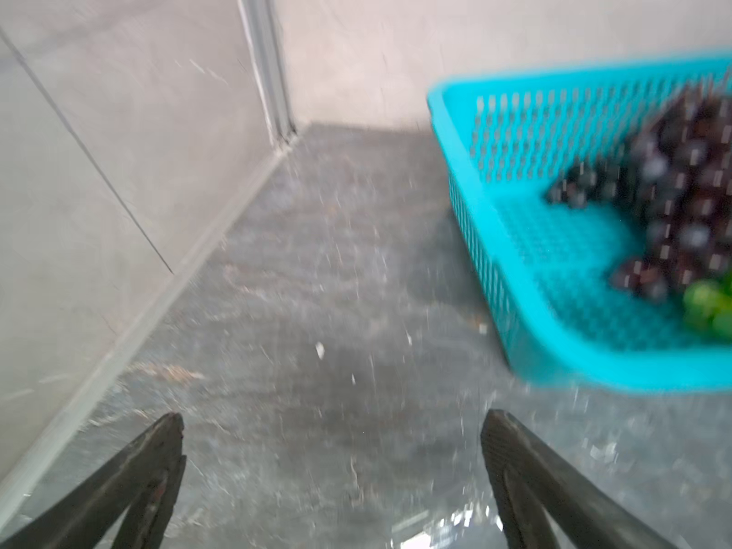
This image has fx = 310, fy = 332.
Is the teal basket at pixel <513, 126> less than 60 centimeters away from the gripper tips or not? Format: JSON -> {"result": true}
